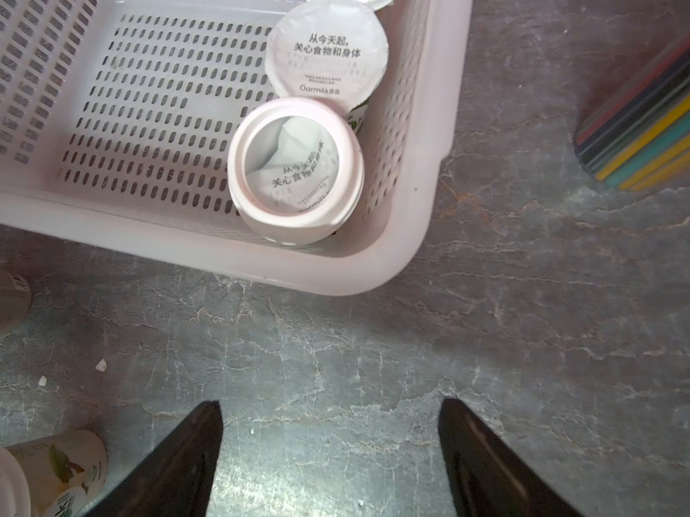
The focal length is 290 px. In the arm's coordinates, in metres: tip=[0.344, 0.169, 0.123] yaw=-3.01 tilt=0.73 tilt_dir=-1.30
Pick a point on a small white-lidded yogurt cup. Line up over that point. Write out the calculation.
Small white-lidded yogurt cup: at (301, 225)
Where the gripper would land: (346, 375)
Error right in the picture: about -0.016 m
Error up in the picture: about 0.072 m
Picture right, in the arm's axes = (cos(yaw), sin(yaw)) = (cos(-3.01), sin(-3.01)) = (-0.991, -0.131)
Picture up, in the arm's axes = (-sin(yaw), cos(yaw)) = (0.131, -0.991)
Move = error right * picture right + error up * picture up = -0.016 * (-0.991, -0.131) + 0.072 * (0.131, -0.991) = (0.025, -0.069) m
Target = tip + move = (0.344, 0.169) + (0.025, -0.069) = (0.369, 0.100) m
Distance to move = sqrt(0.025^2 + (-0.069)^2) = 0.073 m
Lined up before moving (within 0.02 m)? 0.073 >= 0.02, so no
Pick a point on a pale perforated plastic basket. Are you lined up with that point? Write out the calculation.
Pale perforated plastic basket: at (85, 103)
Where the gripper would land: (346, 375)
Error right in the picture: about -0.239 m
Error up in the picture: about 0.218 m
Picture right, in the arm's axes = (cos(yaw), sin(yaw)) = (cos(-3.01), sin(-3.01)) = (-0.991, -0.131)
Picture up, in the arm's axes = (-sin(yaw), cos(yaw)) = (0.131, -0.991)
Move = error right * picture right + error up * picture up = -0.239 * (-0.991, -0.131) + 0.218 * (0.131, -0.991) = (0.265, -0.185) m
Target = tip + move = (0.344, 0.169) + (0.265, -0.185) = (0.609, -0.016) m
Distance to move = sqrt(0.265^2 + (-0.185)^2) = 0.323 m
Lined up (within 0.02 m)? 0.323 >= 0.02, so no
